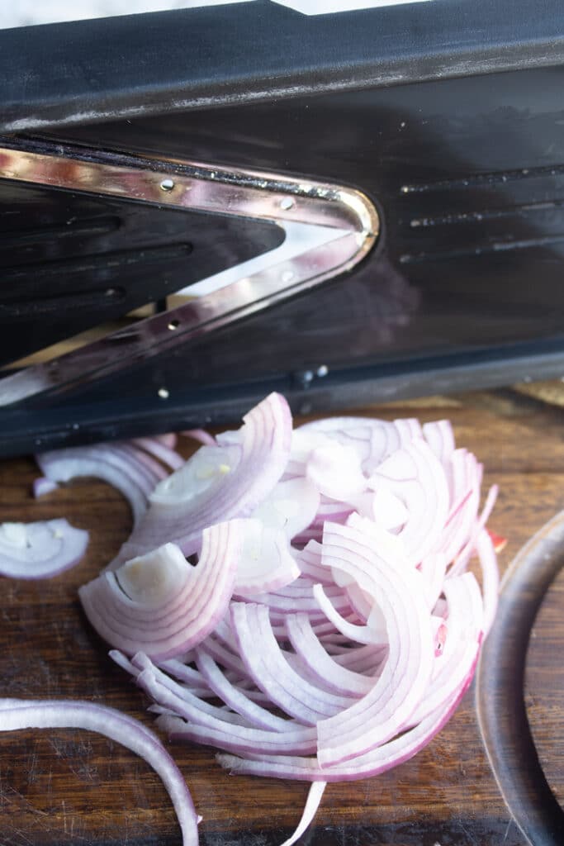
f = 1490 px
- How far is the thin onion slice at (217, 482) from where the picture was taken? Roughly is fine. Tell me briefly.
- About 43 centimetres from the camera.
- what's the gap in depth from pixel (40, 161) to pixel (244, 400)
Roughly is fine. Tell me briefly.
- Roughly 7 centimetres.
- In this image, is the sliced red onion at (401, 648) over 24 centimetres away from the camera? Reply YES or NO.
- YES
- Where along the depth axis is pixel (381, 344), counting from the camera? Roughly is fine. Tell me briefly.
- The depth is 46 centimetres.
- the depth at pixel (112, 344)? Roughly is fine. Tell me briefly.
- Depth: 44 centimetres.
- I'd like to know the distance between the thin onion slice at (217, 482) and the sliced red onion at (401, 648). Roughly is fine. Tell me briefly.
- Looks like 8 centimetres.
